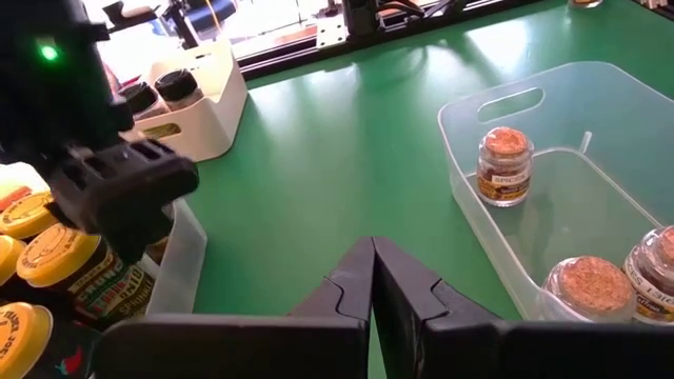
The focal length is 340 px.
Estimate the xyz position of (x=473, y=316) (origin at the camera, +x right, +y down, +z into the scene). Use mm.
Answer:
(23, 21, 58)

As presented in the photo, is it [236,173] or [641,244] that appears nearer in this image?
[641,244]

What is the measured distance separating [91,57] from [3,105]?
4.3cm

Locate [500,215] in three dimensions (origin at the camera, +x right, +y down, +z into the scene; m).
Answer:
(0.135, 0.019, 0.287)

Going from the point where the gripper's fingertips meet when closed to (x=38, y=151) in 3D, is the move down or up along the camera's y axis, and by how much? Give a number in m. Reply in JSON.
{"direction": "up", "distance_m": 0.040}

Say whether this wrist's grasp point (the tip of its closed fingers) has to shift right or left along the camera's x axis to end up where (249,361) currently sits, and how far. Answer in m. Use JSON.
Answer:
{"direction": "left", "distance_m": 0.020}

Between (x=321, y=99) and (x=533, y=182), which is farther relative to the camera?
(x=321, y=99)

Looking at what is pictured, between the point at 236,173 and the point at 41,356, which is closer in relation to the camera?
the point at 41,356

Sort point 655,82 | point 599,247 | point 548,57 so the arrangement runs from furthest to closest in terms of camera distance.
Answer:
point 548,57
point 655,82
point 599,247

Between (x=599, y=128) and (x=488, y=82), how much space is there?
166 mm

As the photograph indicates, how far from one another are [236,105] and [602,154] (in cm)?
43.4

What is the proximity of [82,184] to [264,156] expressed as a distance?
11.53 inches

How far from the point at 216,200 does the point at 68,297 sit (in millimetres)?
183

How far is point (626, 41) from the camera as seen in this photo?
405mm

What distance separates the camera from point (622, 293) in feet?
0.55

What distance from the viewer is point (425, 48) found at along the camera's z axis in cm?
50.8

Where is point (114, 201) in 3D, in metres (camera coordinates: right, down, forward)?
(-0.092, 0.004, 0.138)

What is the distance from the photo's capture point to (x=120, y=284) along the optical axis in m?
0.25

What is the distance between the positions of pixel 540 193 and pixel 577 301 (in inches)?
5.54

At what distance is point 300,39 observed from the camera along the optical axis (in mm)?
615

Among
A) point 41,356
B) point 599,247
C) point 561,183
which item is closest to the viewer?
point 41,356

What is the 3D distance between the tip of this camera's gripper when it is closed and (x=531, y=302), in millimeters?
145

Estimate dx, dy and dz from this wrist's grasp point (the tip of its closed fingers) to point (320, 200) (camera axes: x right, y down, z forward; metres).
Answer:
(-0.030, -0.011, 0.244)

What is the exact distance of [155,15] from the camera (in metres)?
1.51

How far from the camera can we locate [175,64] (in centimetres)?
55.1

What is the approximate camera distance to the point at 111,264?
24.4cm

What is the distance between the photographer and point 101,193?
13.4 centimetres
